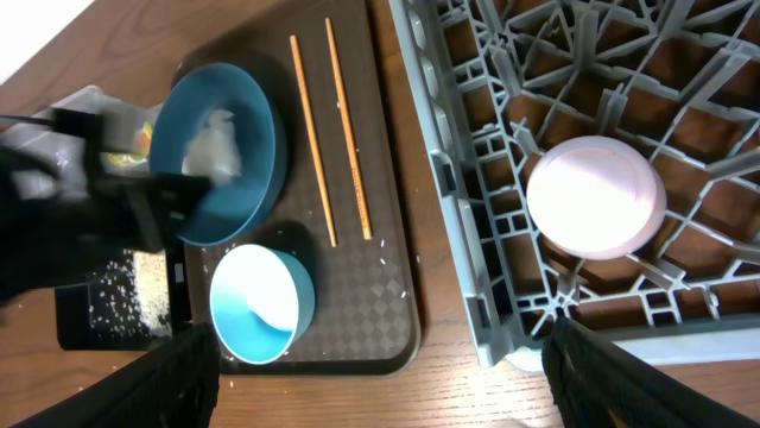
(1) teleop check: sideways distance from claw to the black tray seen at <360, 340>?
Solution: Left: 1.7cm
(2) Tell me the along-axis distance from the gripper's tips to the black tray seen at <360, 340>.
Solution: Approx. 22.4cm
